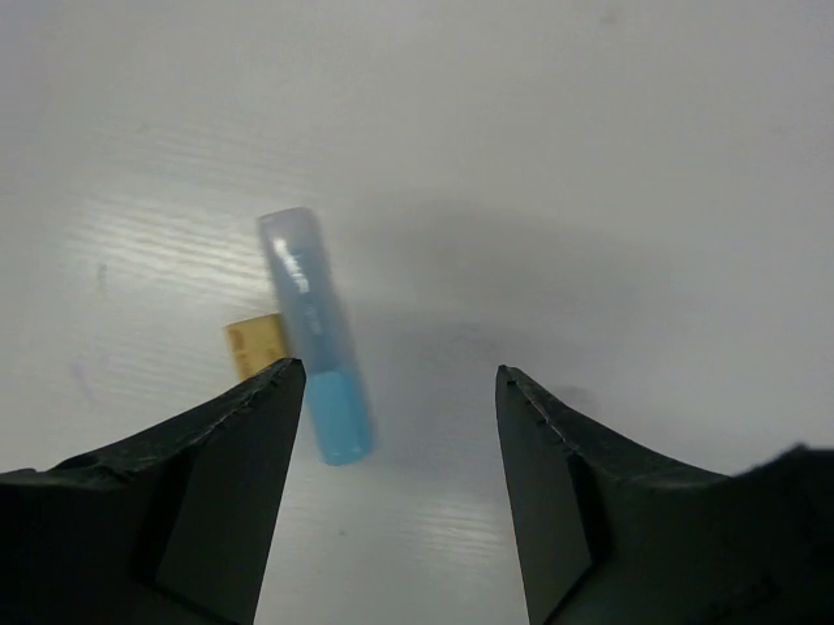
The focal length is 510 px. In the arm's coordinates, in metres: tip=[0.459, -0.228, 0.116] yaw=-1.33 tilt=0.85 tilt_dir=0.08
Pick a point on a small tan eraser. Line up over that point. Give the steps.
Small tan eraser: pixel (254, 341)
Spot straight below the gripper: (368, 343)
Error right in the picture ≈ -0.051 m
Error up in the picture ≈ 0.002 m
Picture right, in the arm's axes = (cos(yaw), sin(yaw)) = (cos(-1.33), sin(-1.33)) = (0.238, -0.971)
Picture up, in the arm's axes = (-sin(yaw), cos(yaw)) = (0.971, 0.238)
Move = error right × picture right + error up × picture up = -0.051 × (0.238, -0.971) + 0.002 × (0.971, 0.238) = (-0.010, 0.050) m
Goal = tip + move = (0.459, -0.228) + (-0.010, 0.050) = (0.449, -0.178) m
Distance to move = √((-0.010)² + 0.050²) = 0.051 m
Already lined up (within 0.02 m)? 0.051 ≥ 0.02, so no
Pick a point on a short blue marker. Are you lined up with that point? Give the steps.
Short blue marker: pixel (316, 336)
Spot straight below the gripper: (368, 343)
Error right in the picture ≈ -0.025 m
Error up in the picture ≈ 0.004 m
Picture right, in the arm's axes = (cos(yaw), sin(yaw)) = (cos(-1.33), sin(-1.33)) = (0.238, -0.971)
Picture up, in the arm's axes = (-sin(yaw), cos(yaw)) = (0.971, 0.238)
Move = error right × picture right + error up × picture up = -0.025 × (0.238, -0.971) + 0.004 × (0.971, 0.238) = (-0.002, 0.025) m
Goal = tip + move = (0.459, -0.228) + (-0.002, 0.025) = (0.457, -0.203) m
Distance to move = √((-0.002)² + 0.025²) = 0.025 m
Lined up (within 0.02 m)? 0.025 ≥ 0.02, so no
